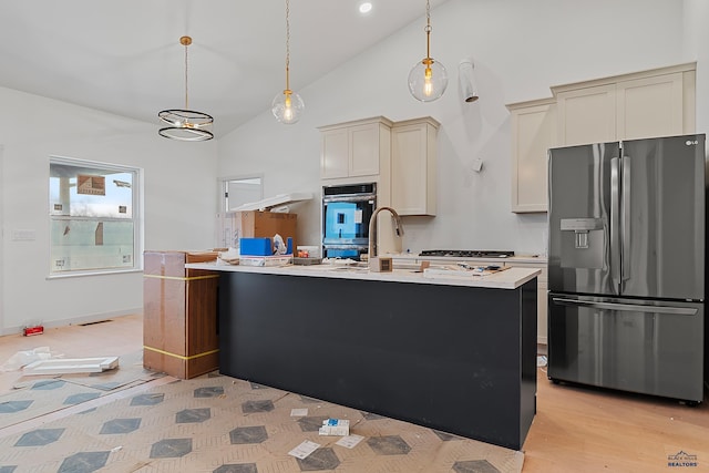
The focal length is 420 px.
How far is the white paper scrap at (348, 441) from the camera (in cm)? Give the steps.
Endpoints: (335, 444), (364, 437)
Actual size ≈ 16.1 cm
Apparent size = √((364 − 335)² + (444 − 437)²) = 30 px
Distance from the camera = focal length × actual size ÷ apparent size = 420 × 16.1 ÷ 30 = 225.4 cm
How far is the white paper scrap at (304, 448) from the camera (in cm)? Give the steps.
Endpoints: (288, 453), (320, 446)
Actual size ≈ 17.5 cm
Apparent size = √((320 − 288)² + (453 − 446)²) = 33 px
Distance from the camera = focal length × actual size ÷ apparent size = 420 × 17.5 ÷ 33 = 222.7 cm
